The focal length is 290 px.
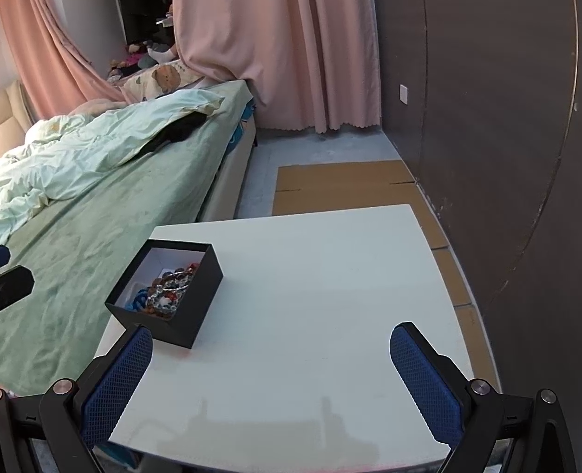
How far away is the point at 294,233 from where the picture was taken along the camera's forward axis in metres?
0.426

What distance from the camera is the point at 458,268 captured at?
0.867 m

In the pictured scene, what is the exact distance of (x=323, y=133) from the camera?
1834 mm

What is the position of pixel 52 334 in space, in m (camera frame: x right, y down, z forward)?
(-0.371, 0.152, 0.313)

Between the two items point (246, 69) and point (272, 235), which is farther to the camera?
point (246, 69)

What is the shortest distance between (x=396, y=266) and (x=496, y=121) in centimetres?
57.8

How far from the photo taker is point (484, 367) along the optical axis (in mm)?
594

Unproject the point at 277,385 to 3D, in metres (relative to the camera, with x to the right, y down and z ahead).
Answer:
(-0.011, 0.148, 0.257)

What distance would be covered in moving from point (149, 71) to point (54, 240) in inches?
62.49

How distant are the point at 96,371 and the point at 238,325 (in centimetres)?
25.9

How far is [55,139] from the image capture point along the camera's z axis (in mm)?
1083

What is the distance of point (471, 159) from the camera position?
2.440ft

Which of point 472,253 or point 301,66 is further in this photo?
point 301,66

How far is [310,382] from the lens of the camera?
10.09 inches

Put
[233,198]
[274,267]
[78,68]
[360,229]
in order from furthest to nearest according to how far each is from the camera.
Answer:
[78,68], [233,198], [360,229], [274,267]

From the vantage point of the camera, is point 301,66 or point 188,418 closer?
point 188,418

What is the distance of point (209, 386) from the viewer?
0.260 m

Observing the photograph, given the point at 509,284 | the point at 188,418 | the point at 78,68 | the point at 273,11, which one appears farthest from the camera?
the point at 78,68

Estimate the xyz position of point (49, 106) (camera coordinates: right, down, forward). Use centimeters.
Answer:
(-184.3, -104.1, 145.2)

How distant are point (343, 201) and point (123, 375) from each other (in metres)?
1.211

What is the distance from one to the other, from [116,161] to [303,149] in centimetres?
115.9

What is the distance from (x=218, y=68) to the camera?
56.35 inches

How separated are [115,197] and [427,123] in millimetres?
1158
